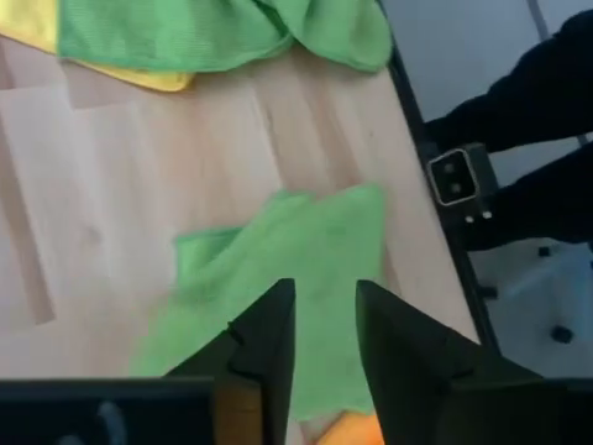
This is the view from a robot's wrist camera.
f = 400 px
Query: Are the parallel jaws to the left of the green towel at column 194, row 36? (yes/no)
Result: no
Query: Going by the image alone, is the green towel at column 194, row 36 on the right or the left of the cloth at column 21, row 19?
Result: right
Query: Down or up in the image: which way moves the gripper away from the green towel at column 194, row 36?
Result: down
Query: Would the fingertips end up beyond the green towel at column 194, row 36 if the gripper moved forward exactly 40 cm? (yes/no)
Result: yes
